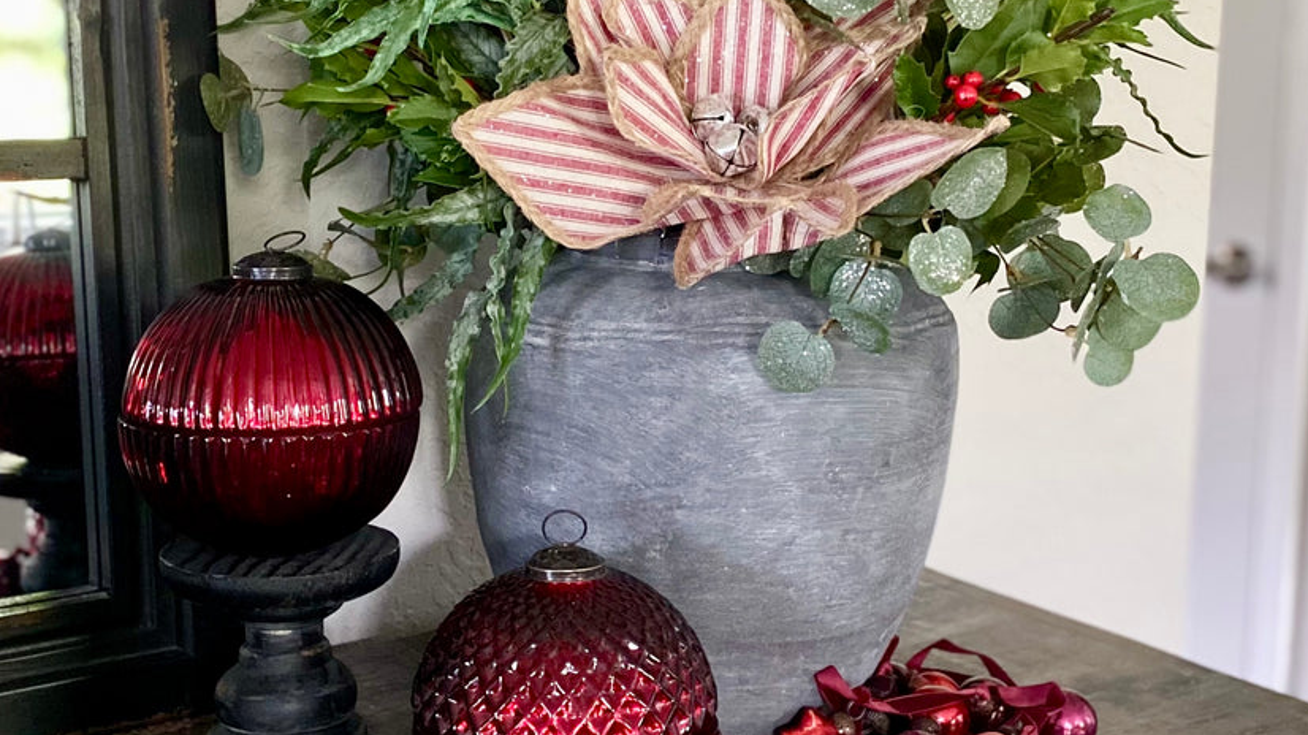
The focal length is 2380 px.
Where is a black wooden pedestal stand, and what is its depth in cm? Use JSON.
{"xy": [284, 705], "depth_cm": 107.5}
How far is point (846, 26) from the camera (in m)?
1.034
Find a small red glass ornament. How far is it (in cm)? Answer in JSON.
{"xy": [564, 712], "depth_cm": 98.9}
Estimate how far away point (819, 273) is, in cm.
107.2
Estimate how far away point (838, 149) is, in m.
1.043
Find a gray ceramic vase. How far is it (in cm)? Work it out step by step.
Pixel: (724, 464)
Edge pixels: (483, 336), (914, 583)
Apparent span = √((914 − 483)² + (583 − 336)²) = 497 px
Actual span ≈ 23.0 cm
Depth = focal length × actual span / apparent span = 2380 × 23.0 / 497 = 110.1 cm
